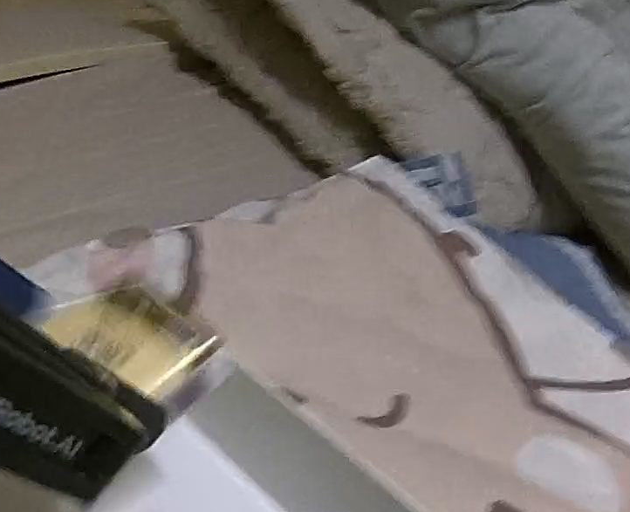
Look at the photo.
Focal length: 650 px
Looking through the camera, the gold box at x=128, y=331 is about 20.0 centimeters away.
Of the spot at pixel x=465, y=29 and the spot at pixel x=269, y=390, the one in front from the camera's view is the spot at pixel x=269, y=390.
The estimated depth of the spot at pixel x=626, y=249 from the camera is 55.7 centimeters.
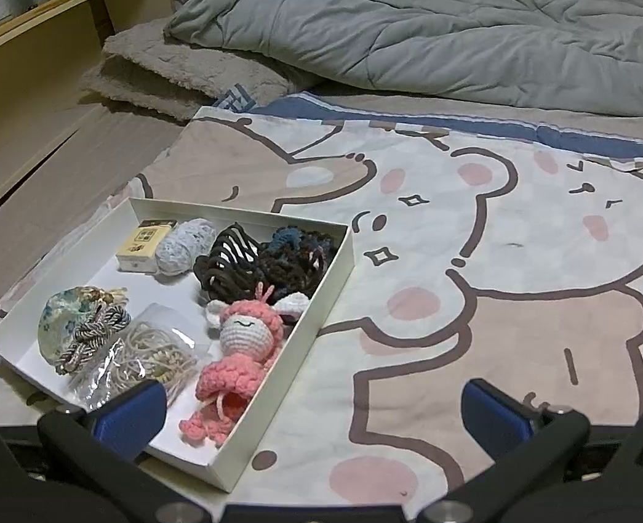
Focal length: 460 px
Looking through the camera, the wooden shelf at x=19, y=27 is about 67.5 centimeters away.
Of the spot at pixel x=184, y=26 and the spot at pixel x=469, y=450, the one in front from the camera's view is the spot at pixel x=469, y=450.
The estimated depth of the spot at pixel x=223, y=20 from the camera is 76.3 centimeters.
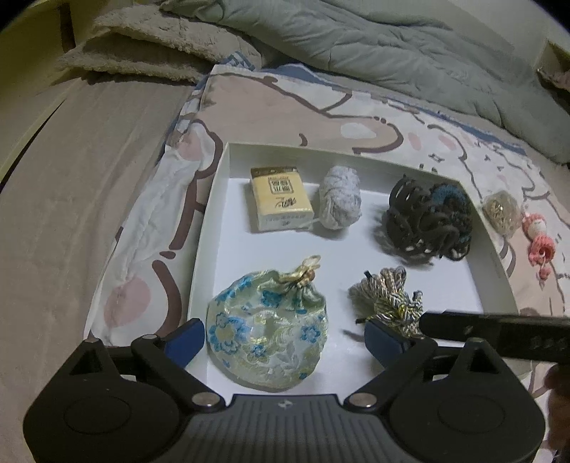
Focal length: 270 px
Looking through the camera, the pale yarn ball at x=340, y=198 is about 24.7 centimeters away.
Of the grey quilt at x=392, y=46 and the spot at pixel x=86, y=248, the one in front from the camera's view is the spot at pixel x=86, y=248.
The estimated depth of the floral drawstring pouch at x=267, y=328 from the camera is 18.3 centimeters.
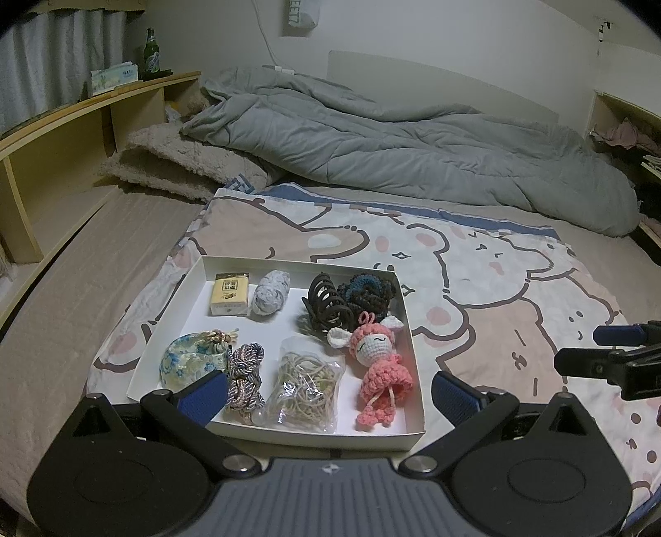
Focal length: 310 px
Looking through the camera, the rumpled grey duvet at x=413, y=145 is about 88.1 centimeters away.
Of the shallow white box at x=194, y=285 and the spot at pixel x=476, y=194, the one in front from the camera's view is the shallow white box at x=194, y=285.
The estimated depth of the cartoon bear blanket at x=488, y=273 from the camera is 57.1 centimeters.
